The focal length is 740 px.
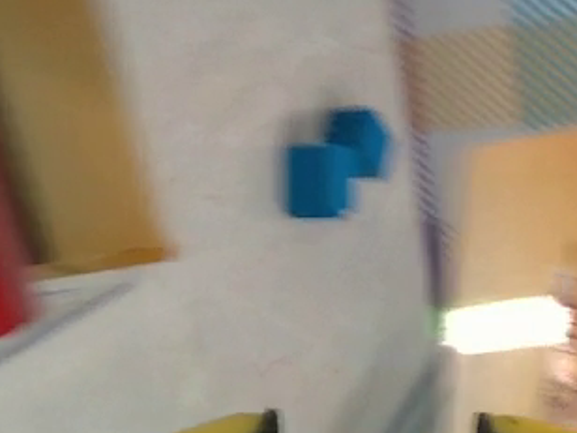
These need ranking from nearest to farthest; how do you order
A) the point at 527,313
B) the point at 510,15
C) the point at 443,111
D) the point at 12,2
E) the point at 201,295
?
1. the point at 527,313
2. the point at 12,2
3. the point at 201,295
4. the point at 510,15
5. the point at 443,111

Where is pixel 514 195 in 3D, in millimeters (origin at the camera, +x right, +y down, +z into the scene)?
(32, -3, 103)

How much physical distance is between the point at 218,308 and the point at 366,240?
17.7 centimetres

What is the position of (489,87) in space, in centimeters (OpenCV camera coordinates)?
(17.8, -11.4, 63.1)

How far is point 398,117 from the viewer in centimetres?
58.2

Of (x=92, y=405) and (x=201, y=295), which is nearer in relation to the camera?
(x=92, y=405)

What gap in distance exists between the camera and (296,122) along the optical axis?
1.477ft

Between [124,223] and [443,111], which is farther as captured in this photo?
[443,111]

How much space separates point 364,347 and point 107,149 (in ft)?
1.131

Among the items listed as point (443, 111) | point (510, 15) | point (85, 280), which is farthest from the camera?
point (443, 111)

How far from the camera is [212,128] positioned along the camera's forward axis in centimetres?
37.8

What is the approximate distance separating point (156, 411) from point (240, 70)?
17.8cm

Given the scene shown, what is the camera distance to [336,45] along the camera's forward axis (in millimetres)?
492

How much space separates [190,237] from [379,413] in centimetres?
25.6

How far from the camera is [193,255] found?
0.367m

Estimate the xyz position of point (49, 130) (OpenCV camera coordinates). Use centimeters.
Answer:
(-6.7, -2.5, 21.7)

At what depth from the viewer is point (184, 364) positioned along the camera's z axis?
0.360 m

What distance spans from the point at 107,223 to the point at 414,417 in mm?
441

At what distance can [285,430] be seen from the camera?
0.437 metres

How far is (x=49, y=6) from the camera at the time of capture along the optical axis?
0.669 ft

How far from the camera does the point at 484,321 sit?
105 millimetres

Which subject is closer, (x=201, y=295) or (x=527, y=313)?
(x=527, y=313)

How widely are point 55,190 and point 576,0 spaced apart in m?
0.492
